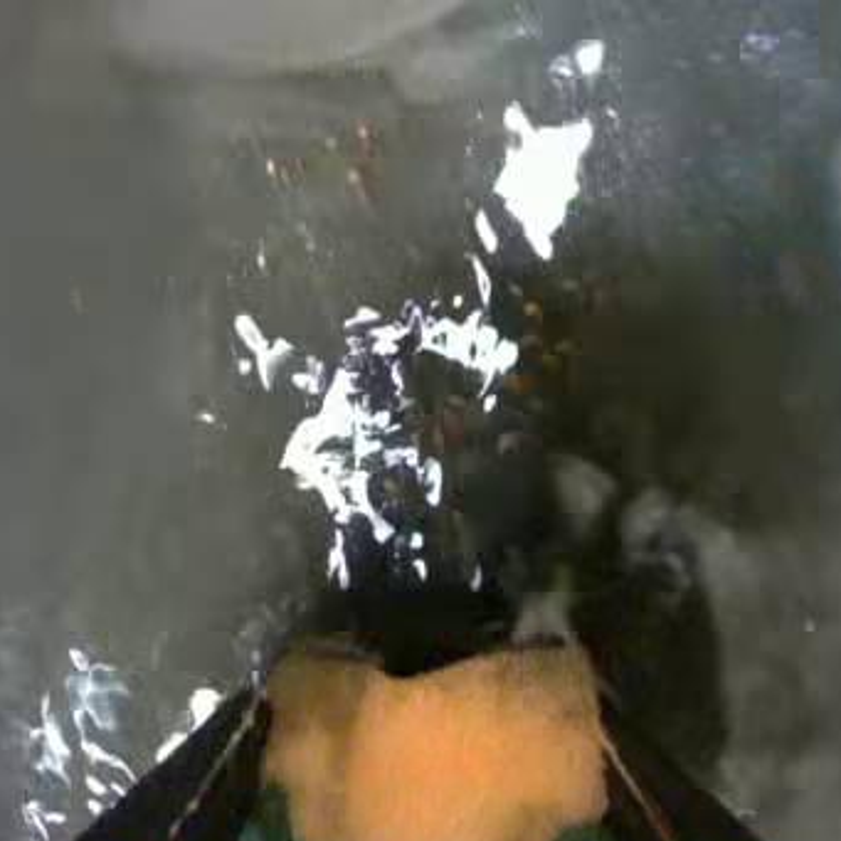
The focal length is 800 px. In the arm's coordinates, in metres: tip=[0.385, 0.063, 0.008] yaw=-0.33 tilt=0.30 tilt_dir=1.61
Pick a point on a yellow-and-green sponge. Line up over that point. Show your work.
Yellow-and-green sponge: at (425, 755)
Spot straight below the gripper: (415, 734)
Offset right in the picture ≈ 0.003 m
Offset up in the picture ≈ 0.006 m (measured parallel to the ground, though from here the point appears below the landing spot)
Picture right, in the arm's axes = (cos(yaw), sin(yaw)) = (cos(-0.33), sin(-0.33)) = (0.946, -0.324)
Picture up, in the arm's axes = (-sin(yaw), cos(yaw)) = (0.324, 0.946)
Move = offset right × picture right + offset up × picture up = 0.003 × (0.946, -0.324) + 0.006 × (0.324, 0.946) = (0.005, 0.005) m
Goal = tip + move = (0.385, 0.063) + (0.005, 0.005) = (0.390, 0.068) m
Length of the move = √(0.005² + 0.005²) = 0.007 m
Already lined up (within 0.02 m)? 0.007 < 0.02, so yes
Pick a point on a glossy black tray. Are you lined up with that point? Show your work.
Glossy black tray: at (6, 371)
Spot straight below the gripper: (415, 734)
Offset right in the picture ≈ -0.053 m
Offset up in the picture ≈ 0.042 m
Picture right, in the arm's axes = (cos(yaw), sin(yaw)) = (cos(-0.33), sin(-0.33)) = (0.946, -0.324)
Picture up, in the arm's axes = (-sin(yaw), cos(yaw)) = (0.324, 0.946)
Move = offset right × picture right + offset up × picture up = -0.053 × (0.946, -0.324) + 0.042 × (0.324, 0.946) = (-0.037, 0.057) m
Goal = tip + move = (0.385, 0.063) + (-0.037, 0.057) = (0.348, 0.120) m
Length of the move = √((-0.037)² + 0.057²) = 0.068 m
Lined up (within 0.02 m)? 0.068 ≥ 0.02, so no
